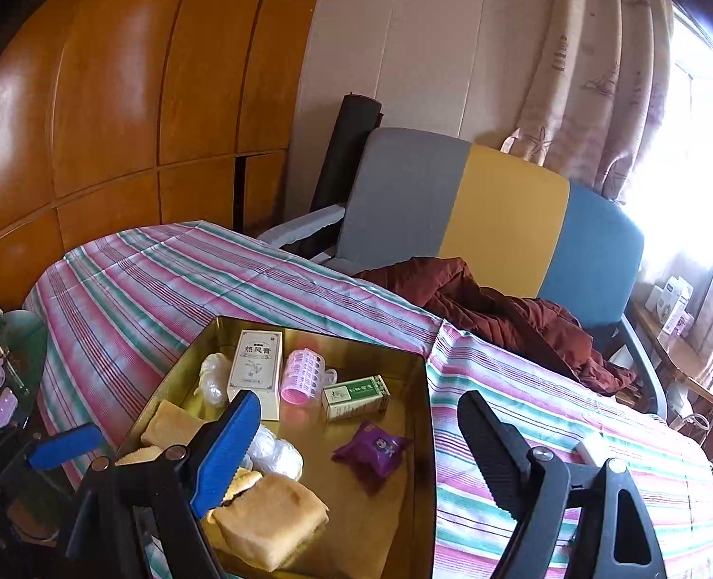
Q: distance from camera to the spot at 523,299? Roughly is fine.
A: Roughly 59 cm.
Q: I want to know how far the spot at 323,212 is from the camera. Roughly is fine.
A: Roughly 101 cm.
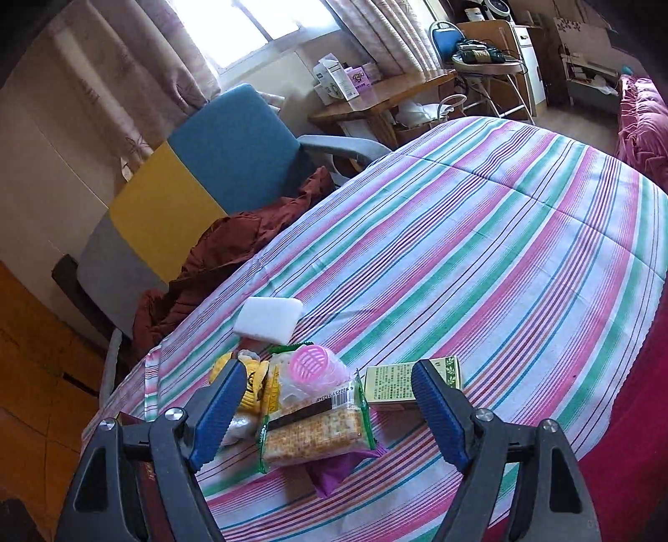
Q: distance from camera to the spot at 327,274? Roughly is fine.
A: Roughly 33 cm.
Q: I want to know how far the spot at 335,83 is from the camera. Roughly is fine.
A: Roughly 82 cm.
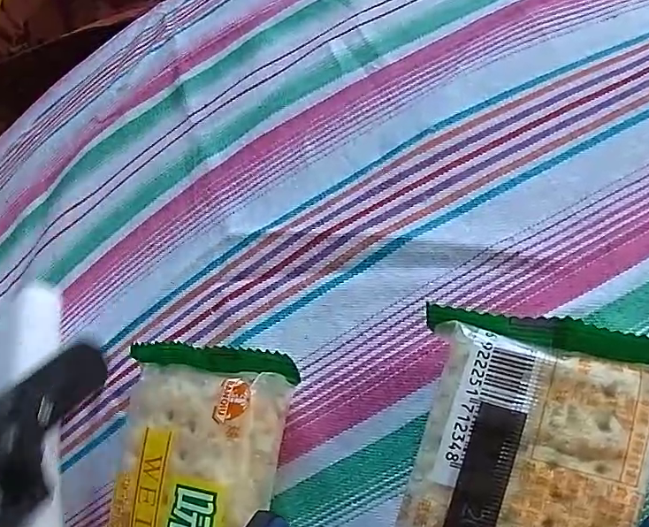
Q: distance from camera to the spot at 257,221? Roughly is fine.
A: Roughly 18 cm.
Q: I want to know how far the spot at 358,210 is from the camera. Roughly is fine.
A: Roughly 16 cm.
